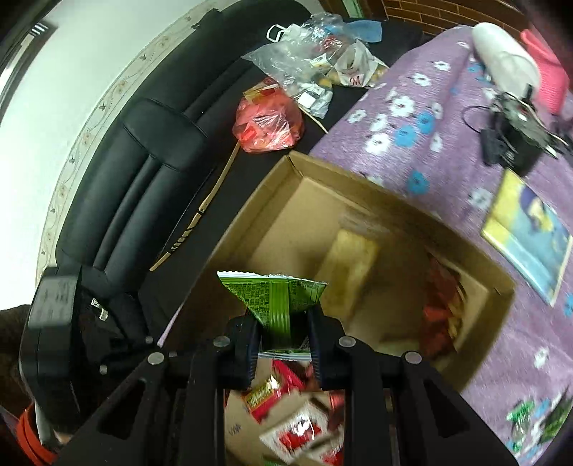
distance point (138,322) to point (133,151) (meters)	0.761
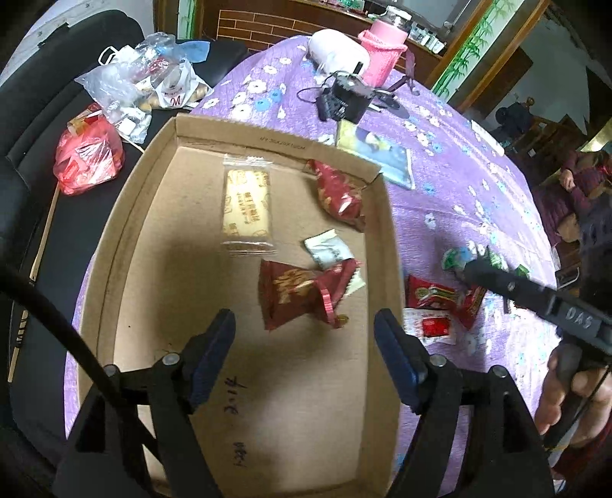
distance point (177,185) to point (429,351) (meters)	0.276
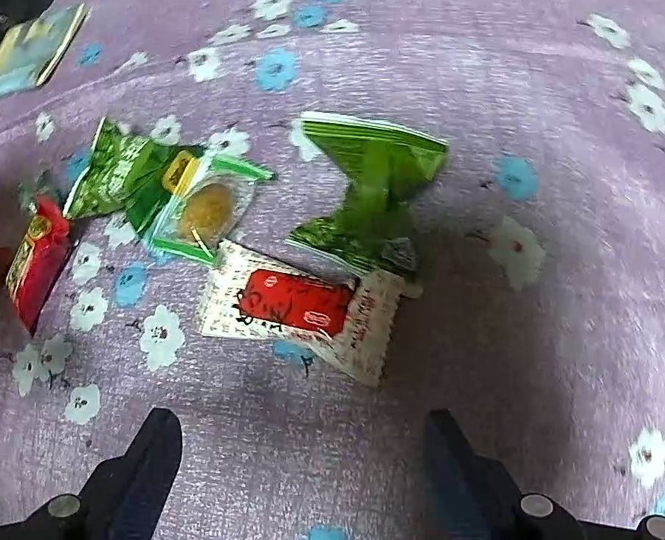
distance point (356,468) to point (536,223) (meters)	0.114
